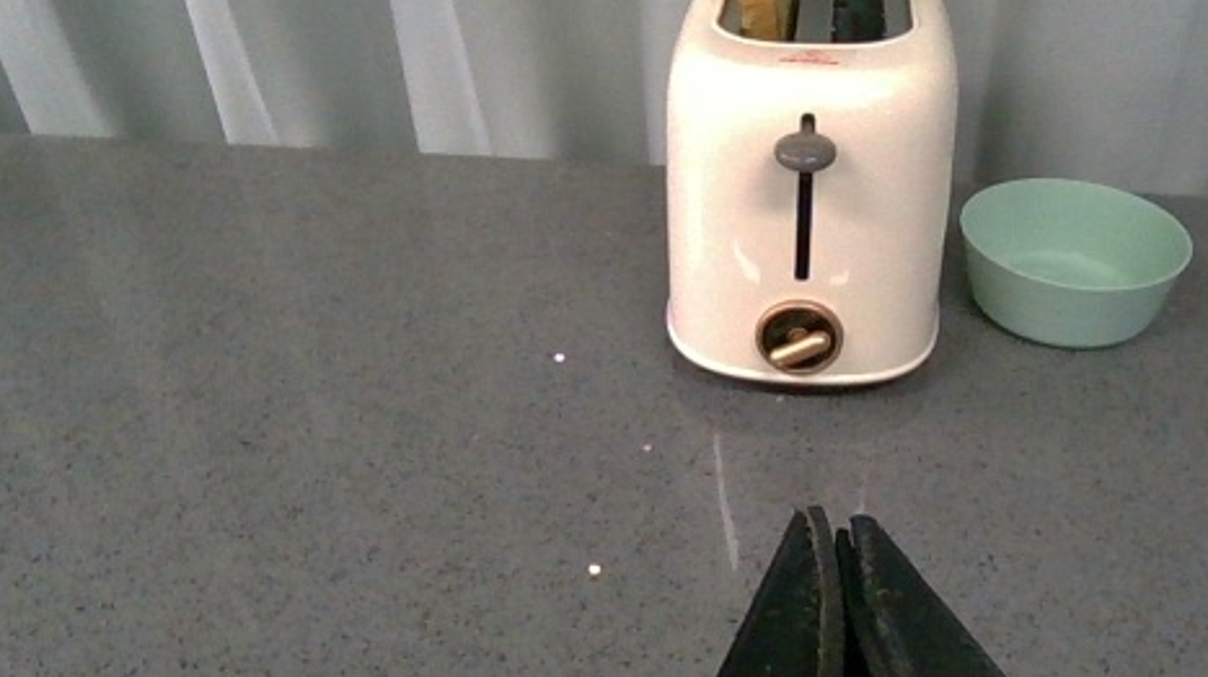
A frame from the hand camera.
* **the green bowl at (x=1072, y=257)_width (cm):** 11
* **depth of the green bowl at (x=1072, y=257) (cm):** 60
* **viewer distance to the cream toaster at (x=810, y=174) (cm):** 42
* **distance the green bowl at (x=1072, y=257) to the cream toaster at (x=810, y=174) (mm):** 249
